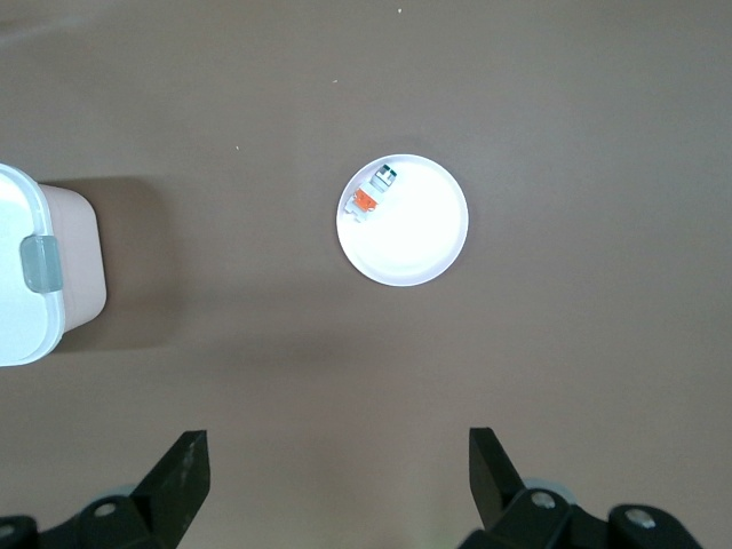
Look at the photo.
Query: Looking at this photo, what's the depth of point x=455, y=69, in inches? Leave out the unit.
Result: 24.1
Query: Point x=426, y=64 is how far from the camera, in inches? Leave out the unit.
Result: 24.1
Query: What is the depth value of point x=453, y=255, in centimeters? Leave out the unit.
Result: 63.1
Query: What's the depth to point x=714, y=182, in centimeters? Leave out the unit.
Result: 61.9
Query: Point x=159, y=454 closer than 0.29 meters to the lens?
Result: Nope.
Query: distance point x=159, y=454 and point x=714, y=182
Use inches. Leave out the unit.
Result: 36.3
